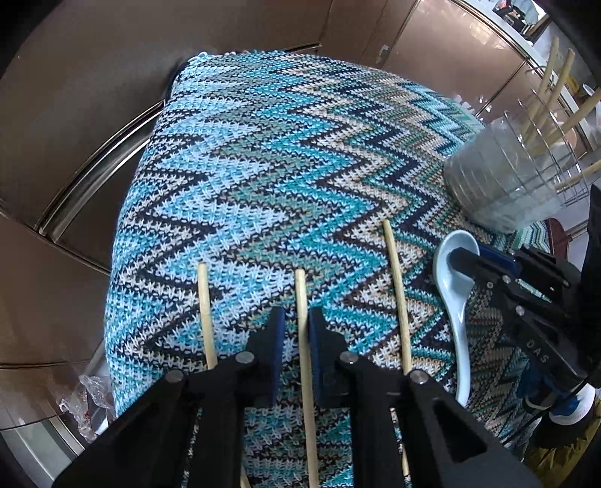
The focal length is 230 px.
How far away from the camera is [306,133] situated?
165 mm

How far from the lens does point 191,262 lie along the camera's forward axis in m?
0.121

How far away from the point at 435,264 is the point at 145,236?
7.51 inches

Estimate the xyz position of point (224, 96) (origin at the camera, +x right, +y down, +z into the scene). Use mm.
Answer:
(-66, -140, 164)

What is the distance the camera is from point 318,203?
0.483ft

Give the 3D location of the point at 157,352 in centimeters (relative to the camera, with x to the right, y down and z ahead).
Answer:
(-7.7, 5.5, 10.1)

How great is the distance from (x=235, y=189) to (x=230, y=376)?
0.109 m

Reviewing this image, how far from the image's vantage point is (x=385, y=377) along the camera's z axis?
0.223 ft

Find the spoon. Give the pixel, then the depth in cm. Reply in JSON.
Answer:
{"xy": [456, 300], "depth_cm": 13.8}

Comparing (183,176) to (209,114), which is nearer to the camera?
(183,176)

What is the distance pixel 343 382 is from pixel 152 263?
116 mm

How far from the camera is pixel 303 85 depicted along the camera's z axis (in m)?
0.186

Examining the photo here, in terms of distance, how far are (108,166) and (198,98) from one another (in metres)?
0.139

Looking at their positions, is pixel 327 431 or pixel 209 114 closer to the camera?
pixel 327 431

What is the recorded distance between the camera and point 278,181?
0.147 metres

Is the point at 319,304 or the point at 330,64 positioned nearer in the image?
the point at 319,304

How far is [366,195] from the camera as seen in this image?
15.6 centimetres

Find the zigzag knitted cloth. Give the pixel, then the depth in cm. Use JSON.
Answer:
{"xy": [263, 169], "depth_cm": 14.8}

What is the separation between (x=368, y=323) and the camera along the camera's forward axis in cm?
13.0
